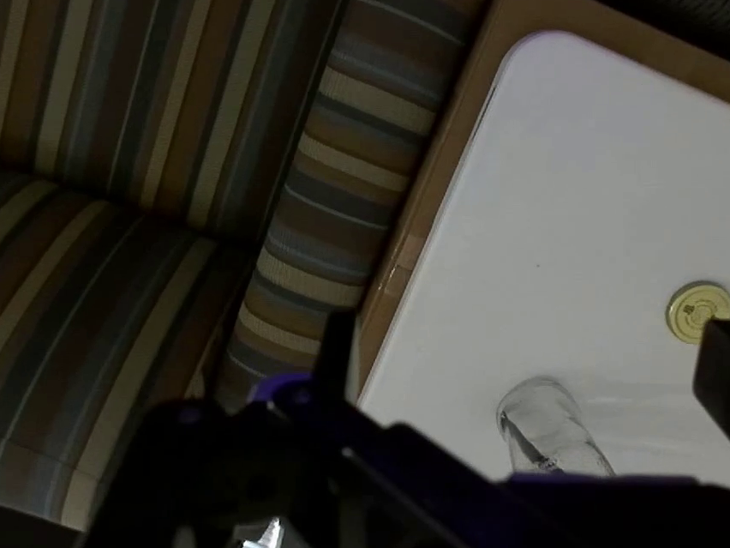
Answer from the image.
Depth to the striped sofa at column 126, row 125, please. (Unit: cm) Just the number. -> 86.0
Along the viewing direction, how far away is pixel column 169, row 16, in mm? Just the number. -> 814
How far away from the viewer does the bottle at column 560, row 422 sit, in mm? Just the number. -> 612
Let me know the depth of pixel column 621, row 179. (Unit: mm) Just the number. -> 589
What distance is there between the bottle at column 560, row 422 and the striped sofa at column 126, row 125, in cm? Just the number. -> 66.2
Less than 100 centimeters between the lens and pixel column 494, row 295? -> Yep
